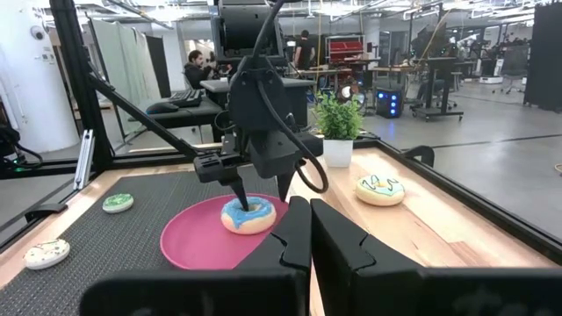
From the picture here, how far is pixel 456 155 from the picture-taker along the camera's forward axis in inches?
105.75

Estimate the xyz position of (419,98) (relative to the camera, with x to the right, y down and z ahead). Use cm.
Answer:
(183.6, -81.4, 379.9)

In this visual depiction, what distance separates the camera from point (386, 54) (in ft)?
12.61

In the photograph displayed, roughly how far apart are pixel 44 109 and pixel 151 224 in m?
3.60

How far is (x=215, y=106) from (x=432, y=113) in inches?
129.15

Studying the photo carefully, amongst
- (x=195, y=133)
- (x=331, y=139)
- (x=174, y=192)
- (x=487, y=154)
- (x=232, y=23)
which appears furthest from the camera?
(x=487, y=154)

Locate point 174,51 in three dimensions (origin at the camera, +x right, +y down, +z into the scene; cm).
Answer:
(-145.0, -146.1, 383.2)

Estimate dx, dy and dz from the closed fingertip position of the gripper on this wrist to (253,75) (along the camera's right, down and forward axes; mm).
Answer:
(-39, -101, 173)

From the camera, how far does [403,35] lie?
147.98 inches

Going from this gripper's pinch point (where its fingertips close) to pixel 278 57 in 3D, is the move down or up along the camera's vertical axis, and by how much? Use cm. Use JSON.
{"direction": "up", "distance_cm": 13.7}

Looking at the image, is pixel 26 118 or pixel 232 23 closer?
pixel 232 23

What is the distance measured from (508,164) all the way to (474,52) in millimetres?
1896

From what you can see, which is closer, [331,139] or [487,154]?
[331,139]

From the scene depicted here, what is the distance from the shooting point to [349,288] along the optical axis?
0.06 metres

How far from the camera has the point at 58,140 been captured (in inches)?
126.51

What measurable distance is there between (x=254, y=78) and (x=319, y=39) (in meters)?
3.75

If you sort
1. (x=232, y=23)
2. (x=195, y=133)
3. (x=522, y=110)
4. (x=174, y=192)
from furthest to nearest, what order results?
(x=522, y=110) → (x=195, y=133) → (x=174, y=192) → (x=232, y=23)

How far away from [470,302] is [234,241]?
0.39 metres

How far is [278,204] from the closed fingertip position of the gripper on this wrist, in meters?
0.36

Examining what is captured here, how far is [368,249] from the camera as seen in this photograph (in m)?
0.07

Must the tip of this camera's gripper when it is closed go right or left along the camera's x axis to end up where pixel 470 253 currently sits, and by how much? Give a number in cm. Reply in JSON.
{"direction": "right", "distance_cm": 23.0}

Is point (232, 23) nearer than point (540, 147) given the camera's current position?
Yes

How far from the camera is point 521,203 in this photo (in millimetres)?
1865

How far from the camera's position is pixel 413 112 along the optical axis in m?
3.78

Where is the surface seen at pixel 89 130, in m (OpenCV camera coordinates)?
(-0.465, -0.071, 0.683)

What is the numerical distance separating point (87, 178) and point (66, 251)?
305mm

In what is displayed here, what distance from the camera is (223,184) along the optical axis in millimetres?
390
